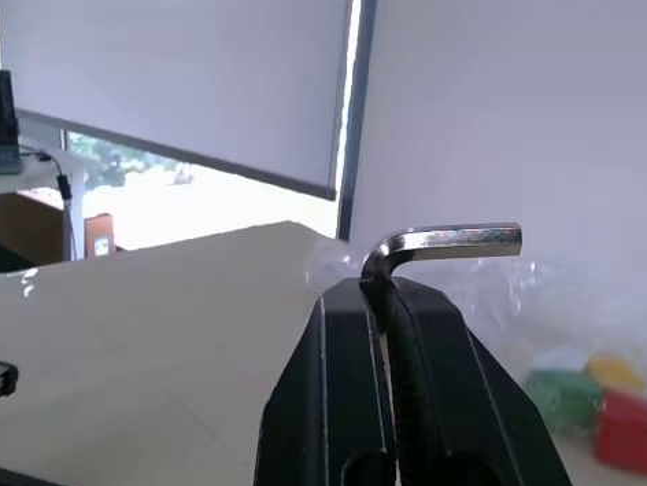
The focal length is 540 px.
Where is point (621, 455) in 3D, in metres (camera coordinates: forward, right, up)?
(0.387, 0.213, -0.152)

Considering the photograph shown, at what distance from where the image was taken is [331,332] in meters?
0.073

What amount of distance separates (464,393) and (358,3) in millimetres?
910

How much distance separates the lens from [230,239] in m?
0.757

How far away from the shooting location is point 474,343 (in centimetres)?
7.3

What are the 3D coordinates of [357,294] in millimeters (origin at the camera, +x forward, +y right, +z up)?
(84, 5, -8)

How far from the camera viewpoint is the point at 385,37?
2.881 ft

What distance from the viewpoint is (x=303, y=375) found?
6.8 centimetres

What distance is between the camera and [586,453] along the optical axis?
0.401 m

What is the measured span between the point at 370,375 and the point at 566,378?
41.1 centimetres

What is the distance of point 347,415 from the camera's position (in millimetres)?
61

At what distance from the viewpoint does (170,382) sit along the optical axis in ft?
1.411

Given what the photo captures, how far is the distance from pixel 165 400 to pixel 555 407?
0.301m

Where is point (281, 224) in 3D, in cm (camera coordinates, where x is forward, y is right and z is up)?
(82.1, -6.3, 2.7)

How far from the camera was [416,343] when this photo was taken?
0.072 m
